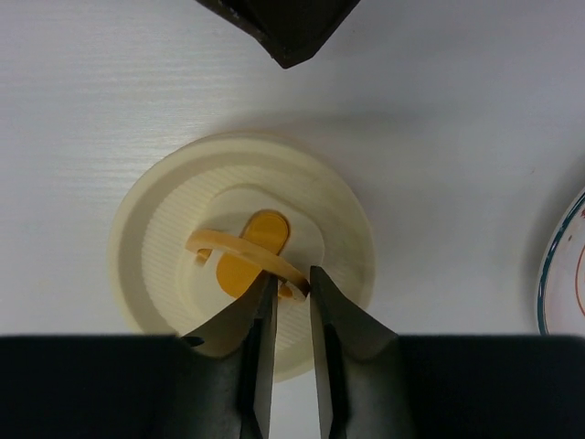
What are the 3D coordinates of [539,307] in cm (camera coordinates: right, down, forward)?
(15.0, 5.2, 21.9)

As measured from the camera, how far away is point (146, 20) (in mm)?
178

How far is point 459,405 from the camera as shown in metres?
0.03

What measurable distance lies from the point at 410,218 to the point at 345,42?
0.11m

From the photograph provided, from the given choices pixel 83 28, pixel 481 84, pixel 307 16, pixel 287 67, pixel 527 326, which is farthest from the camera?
pixel 527 326

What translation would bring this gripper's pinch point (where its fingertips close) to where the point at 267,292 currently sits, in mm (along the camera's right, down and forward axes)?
(-7, 1, -41)

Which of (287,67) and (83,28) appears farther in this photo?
(83,28)

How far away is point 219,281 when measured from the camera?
15.1 centimetres

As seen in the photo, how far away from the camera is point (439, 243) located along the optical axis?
22.6 cm

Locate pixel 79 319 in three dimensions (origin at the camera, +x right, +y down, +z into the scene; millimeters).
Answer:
(-138, 62, 227)

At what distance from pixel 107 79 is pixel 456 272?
0.771ft

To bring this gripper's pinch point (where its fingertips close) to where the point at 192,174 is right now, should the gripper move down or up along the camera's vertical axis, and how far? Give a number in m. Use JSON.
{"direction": "up", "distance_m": 0.039}

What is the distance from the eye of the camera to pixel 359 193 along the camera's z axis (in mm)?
213

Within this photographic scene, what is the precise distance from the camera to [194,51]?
0.18 metres

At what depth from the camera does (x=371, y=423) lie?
0.04 m

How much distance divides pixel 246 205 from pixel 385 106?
0.344ft

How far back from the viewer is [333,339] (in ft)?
0.24

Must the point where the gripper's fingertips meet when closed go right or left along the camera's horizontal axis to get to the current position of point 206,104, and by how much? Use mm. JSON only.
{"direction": "left", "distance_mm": 47}

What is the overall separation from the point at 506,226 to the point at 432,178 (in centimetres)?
6.1

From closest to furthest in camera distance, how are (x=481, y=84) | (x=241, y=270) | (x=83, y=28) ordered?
1. (x=241, y=270)
2. (x=83, y=28)
3. (x=481, y=84)

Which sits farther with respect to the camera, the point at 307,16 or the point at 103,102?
the point at 103,102

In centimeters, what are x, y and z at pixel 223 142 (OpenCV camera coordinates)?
(-2.8, -3.1, 13.6)

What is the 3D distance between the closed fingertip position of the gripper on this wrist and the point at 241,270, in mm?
21

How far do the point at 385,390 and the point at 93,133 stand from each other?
0.21 meters

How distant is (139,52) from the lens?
18.2 cm

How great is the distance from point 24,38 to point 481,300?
12.03 inches
